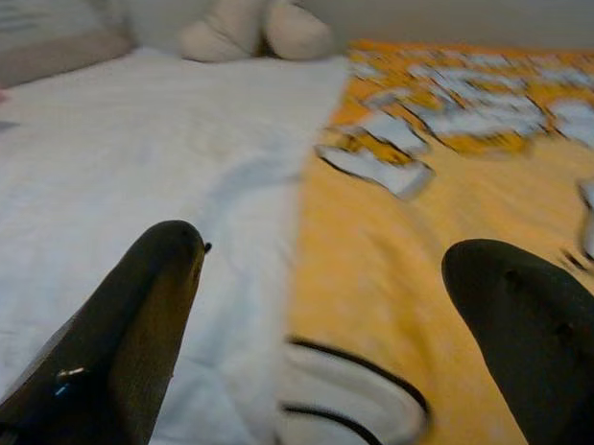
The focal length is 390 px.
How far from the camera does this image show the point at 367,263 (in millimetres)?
315

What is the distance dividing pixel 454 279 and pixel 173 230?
0.237 ft

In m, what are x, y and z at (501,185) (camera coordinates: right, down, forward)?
(0.227, -0.041, 0.429)

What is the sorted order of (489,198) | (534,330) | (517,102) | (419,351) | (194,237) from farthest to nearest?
(517,102) > (489,198) > (419,351) > (194,237) > (534,330)

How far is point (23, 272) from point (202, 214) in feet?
0.532

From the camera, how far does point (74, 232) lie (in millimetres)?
377

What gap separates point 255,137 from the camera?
591 mm

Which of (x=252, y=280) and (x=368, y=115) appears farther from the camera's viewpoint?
(x=368, y=115)

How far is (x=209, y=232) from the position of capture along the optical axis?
1.224ft

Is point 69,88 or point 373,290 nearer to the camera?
point 373,290

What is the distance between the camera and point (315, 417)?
0.819ft

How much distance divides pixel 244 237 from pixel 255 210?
0.048 m

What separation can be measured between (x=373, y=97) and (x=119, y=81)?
0.613m

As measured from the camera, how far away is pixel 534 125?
2.014 feet

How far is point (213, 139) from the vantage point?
0.587 metres

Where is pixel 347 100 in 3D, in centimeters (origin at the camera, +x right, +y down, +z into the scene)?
(9.8, -23.5, 74.4)

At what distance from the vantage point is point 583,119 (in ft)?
2.099

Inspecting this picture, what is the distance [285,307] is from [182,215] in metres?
0.161

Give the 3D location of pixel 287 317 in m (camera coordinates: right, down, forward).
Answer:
(-0.007, 0.072, 0.294)

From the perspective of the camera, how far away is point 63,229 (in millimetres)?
383

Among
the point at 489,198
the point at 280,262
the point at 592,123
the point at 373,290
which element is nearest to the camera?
the point at 373,290

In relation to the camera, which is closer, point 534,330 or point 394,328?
point 534,330

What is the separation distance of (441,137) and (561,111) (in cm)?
28.9
